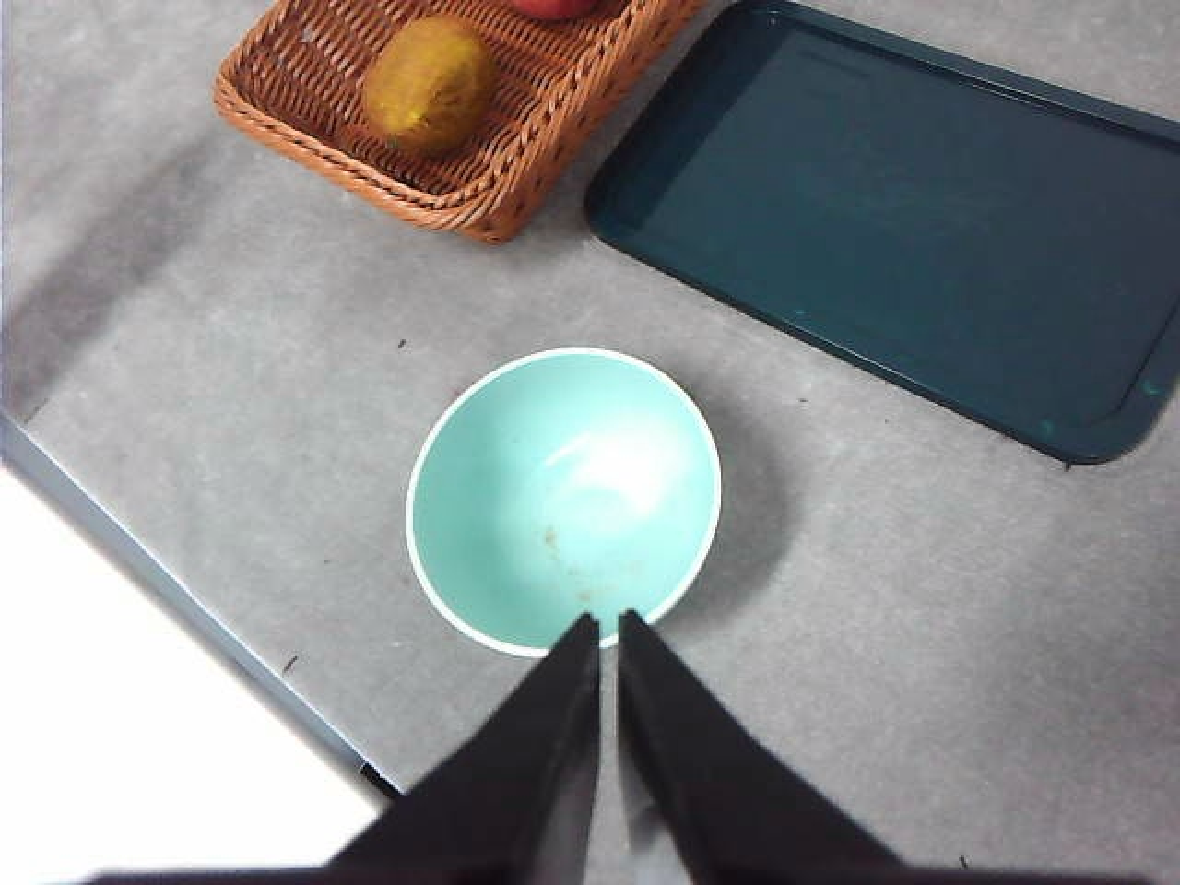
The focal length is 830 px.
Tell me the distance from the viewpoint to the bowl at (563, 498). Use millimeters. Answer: The bowl at (563, 498) sits about 362 millimeters away.
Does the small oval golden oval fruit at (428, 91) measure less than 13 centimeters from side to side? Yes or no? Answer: yes
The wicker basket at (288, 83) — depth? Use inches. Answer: Approximately 17.7 inches.
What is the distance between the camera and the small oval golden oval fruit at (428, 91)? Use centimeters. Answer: Looks like 40.4 centimeters.
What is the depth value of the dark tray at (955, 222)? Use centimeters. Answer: Somewhere near 36.8 centimeters.
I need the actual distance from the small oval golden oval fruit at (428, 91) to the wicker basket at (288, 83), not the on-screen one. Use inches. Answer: Estimated: 3.9 inches.
